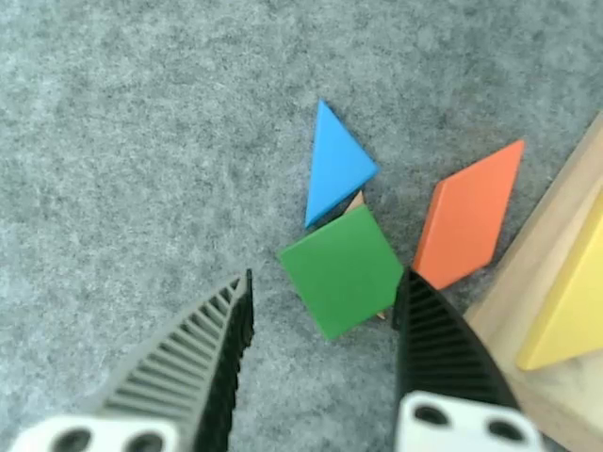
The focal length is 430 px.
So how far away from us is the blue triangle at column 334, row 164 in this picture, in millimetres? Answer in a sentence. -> Measured from the camera, the blue triangle at column 334, row 164 is 140 mm away.
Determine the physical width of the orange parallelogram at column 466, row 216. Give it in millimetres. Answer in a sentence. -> The estimated width of the orange parallelogram at column 466, row 216 is 24 mm.
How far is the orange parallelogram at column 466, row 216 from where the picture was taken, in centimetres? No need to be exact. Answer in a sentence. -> The camera sees the orange parallelogram at column 466, row 216 at a depth of 14 cm.
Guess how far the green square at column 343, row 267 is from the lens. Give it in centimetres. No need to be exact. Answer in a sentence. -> From where the picture was taken, the green square at column 343, row 267 is about 13 cm away.
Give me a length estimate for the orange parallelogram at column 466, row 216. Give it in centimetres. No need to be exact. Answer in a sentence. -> The actual length of the orange parallelogram at column 466, row 216 is close to 4 cm.
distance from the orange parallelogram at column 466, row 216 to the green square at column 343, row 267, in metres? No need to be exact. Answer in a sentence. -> The direct distance between the orange parallelogram at column 466, row 216 and the green square at column 343, row 267 works out to 0.05 m.
